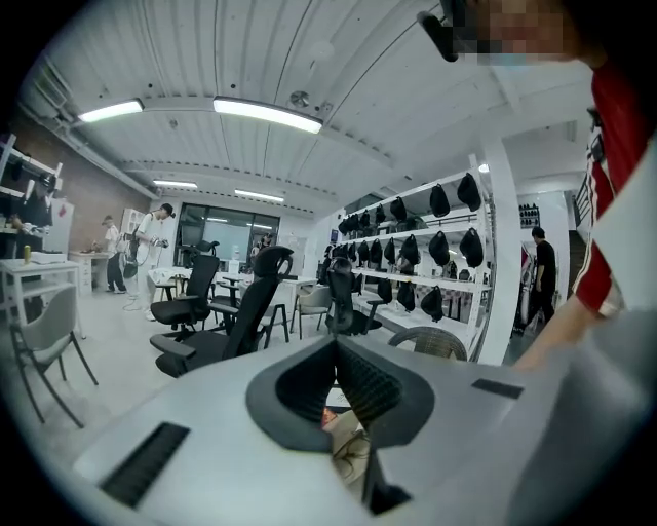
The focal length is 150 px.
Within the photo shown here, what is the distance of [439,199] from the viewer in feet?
3.360

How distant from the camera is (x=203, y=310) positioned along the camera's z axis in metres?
1.285

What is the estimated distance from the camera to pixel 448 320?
1.327 metres

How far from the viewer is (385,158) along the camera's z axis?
2.136 meters

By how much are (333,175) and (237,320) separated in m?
3.177

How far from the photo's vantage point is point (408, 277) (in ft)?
4.301

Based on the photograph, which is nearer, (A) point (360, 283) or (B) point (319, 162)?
(A) point (360, 283)

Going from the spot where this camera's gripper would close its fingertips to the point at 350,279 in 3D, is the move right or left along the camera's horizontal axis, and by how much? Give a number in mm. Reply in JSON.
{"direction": "right", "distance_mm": 175}

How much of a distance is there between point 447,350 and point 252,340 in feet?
4.092

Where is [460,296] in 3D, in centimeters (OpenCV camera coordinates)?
(230.7, 64.0, 227.7)

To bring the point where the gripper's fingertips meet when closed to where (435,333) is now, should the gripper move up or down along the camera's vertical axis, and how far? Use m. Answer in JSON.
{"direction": "down", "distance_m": 0.489}

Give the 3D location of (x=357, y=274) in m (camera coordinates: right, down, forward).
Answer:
(0.344, 0.185, 2.023)

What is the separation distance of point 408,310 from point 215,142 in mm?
3662

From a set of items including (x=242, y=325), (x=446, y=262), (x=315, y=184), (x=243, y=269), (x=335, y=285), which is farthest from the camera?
(x=243, y=269)

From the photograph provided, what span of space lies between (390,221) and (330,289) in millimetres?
1130

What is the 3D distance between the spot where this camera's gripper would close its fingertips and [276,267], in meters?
0.699

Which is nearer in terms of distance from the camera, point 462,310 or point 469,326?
point 469,326

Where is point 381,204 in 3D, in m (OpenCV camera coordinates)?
(0.579, -0.652, 1.704)

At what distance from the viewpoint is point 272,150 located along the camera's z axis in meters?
2.243

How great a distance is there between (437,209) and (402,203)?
41.1 cm

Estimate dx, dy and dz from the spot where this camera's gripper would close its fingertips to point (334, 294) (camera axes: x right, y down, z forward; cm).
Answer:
(2.0, 33.6, 166.1)

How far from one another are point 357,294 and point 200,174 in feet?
13.071

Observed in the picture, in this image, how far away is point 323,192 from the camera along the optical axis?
379.4 centimetres

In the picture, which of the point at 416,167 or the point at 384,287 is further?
the point at 416,167

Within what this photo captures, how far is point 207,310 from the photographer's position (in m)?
1.326

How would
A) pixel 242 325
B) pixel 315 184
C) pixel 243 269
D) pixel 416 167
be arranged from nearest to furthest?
pixel 242 325 < pixel 416 167 < pixel 315 184 < pixel 243 269

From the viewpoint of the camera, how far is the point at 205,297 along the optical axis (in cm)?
131.0
